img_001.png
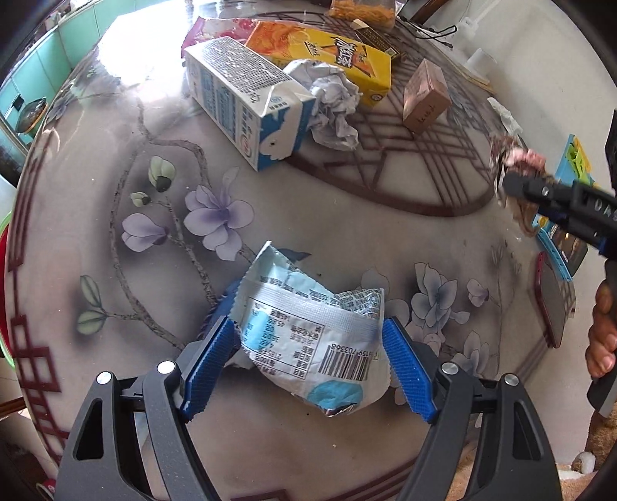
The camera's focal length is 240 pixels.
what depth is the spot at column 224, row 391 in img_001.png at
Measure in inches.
4.6

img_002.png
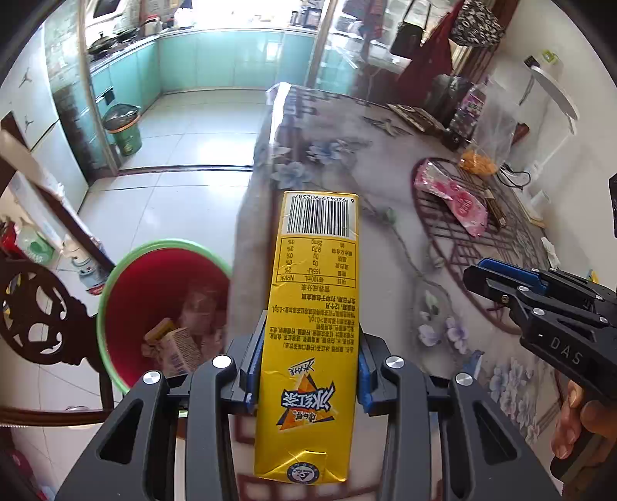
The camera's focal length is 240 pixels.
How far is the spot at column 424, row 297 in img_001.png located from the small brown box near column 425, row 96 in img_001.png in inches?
6.9

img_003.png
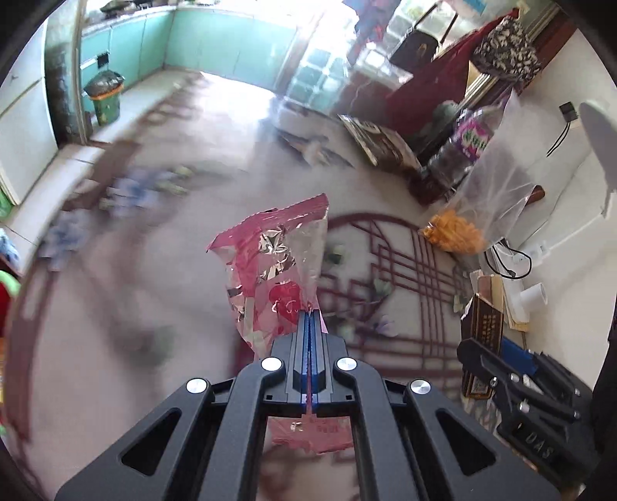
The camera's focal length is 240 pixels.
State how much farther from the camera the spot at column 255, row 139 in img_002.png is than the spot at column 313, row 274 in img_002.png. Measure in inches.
55.7

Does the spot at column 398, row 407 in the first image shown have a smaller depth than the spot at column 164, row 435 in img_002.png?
No

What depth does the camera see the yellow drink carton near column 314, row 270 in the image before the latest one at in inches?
3.8

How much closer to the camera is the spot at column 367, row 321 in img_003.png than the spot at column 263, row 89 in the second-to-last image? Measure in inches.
68.9

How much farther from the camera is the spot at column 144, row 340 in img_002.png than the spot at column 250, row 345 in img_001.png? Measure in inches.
9.7

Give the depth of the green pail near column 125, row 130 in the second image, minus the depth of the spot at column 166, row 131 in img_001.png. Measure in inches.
37.2

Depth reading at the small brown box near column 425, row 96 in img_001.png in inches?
6.2

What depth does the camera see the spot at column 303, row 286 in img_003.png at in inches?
4.8

